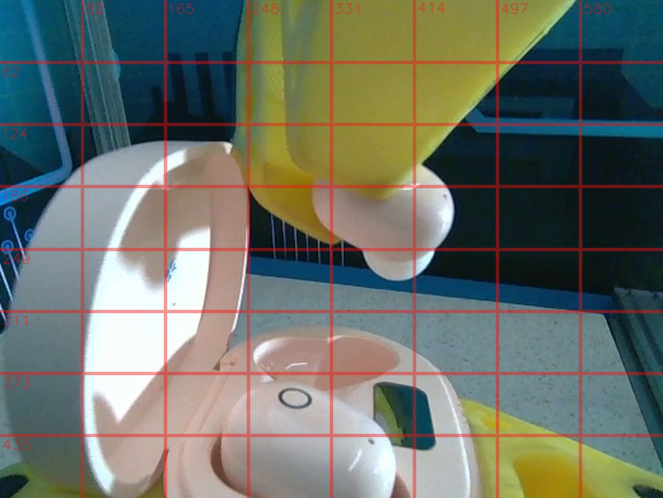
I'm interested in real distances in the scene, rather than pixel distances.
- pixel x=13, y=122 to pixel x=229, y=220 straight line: 0.667 meters
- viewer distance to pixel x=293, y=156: 0.065 meters
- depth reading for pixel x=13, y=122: 0.610 meters
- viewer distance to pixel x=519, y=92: 0.579 meters
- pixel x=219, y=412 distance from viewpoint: 0.067 meters
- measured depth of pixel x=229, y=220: 0.087 meters
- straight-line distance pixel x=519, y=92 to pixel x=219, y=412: 0.599 meters
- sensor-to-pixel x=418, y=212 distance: 0.069 meters
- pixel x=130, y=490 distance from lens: 0.054 meters
